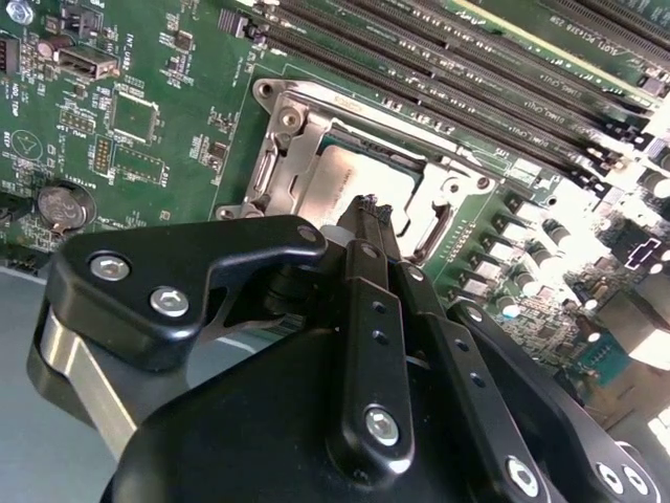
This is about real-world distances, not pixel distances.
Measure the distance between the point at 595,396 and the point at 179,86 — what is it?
24.6cm

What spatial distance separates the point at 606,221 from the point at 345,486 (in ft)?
0.567

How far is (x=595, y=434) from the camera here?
0.290 ft

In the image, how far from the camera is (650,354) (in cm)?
17.8

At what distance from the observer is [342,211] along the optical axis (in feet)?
0.559

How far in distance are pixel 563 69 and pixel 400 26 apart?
0.199 ft

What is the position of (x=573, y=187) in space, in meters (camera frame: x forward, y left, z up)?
(0.171, -0.099, 0.026)

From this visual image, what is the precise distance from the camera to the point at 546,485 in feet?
0.223

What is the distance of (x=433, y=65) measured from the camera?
145mm

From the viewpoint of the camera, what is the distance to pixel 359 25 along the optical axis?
13.9 centimetres

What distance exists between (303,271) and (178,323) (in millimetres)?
44

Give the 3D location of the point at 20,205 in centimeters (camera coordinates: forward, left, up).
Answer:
(17.8, 13.6, 1.9)

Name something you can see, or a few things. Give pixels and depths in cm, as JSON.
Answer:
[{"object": "lever", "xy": [429, 230], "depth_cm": 17.6}]

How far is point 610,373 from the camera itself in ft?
0.691

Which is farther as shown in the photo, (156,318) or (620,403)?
(620,403)

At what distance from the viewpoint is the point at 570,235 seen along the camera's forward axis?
0.570 feet

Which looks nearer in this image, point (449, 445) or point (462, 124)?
point (449, 445)

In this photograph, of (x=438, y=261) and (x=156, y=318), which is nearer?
(x=156, y=318)
